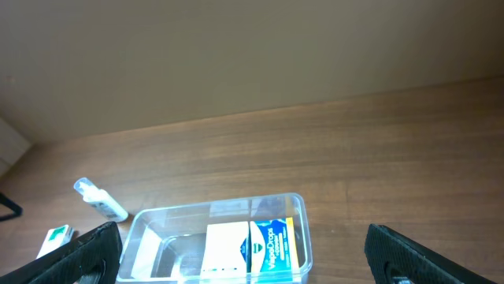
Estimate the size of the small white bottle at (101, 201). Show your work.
Actual span ≈ 14.1 cm
Edges: (76, 181), (125, 219)
Apparent span = sqrt((125 - 76)^2 + (219 - 181)^2) = 62 px
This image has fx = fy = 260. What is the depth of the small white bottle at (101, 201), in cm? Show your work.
Depth = focal length * actual span / apparent span = 260 * 14.1 / 62 = 59.1 cm
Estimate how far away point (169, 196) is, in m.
0.627
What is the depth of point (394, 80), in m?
0.684
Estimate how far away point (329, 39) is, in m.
0.618
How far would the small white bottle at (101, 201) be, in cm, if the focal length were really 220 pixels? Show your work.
Depth = focal length * actual span / apparent span = 220 * 14.1 / 62 = 50.0 cm
